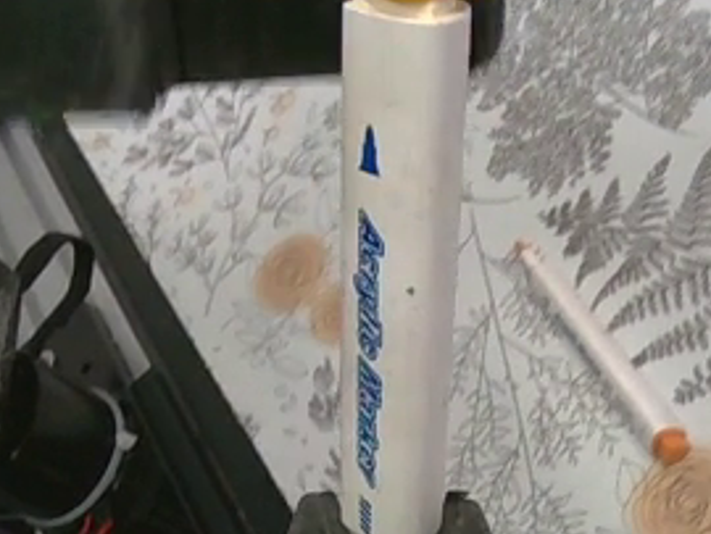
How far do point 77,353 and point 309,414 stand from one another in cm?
15.0

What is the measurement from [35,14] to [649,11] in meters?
0.382

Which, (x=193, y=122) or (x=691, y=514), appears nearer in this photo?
(x=691, y=514)

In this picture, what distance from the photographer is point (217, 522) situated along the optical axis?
1.376 feet

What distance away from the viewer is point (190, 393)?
1.524 feet

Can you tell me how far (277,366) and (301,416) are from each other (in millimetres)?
30

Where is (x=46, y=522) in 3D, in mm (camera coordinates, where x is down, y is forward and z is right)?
(111, 446, -134)

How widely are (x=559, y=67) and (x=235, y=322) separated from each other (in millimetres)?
180

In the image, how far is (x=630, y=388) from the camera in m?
0.343

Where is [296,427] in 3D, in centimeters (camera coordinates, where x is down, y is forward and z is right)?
(6.6, 42.1, -2.4)

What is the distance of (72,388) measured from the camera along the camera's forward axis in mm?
439

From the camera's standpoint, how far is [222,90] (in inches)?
22.37

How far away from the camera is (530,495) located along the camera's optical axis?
34.9 centimetres

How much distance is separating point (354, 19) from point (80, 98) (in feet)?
0.088

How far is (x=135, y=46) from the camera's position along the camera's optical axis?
0.088 metres

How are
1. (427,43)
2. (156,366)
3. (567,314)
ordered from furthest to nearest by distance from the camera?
(156,366) > (567,314) > (427,43)

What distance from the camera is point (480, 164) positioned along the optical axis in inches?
17.40

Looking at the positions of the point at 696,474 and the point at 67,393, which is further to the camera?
the point at 67,393

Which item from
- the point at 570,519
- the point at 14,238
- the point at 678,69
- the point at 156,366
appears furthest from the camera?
the point at 14,238

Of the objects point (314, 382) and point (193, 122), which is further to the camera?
point (193, 122)

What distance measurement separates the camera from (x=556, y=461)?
350 mm

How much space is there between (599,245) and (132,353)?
9.17 inches

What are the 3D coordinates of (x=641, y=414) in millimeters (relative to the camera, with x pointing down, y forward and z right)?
(49, 336, 95)
